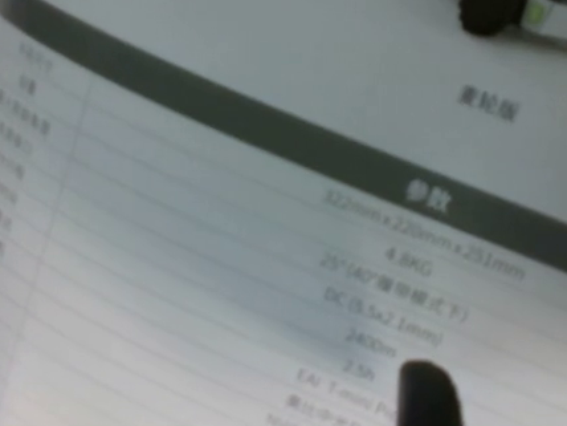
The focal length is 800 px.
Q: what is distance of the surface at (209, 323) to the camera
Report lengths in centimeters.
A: 14.5cm
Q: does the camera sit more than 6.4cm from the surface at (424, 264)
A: yep
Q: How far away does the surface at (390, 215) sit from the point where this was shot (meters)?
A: 0.130m
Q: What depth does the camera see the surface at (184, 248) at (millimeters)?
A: 145mm
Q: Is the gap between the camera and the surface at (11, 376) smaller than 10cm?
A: nope
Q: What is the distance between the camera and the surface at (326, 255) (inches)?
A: 5.3in
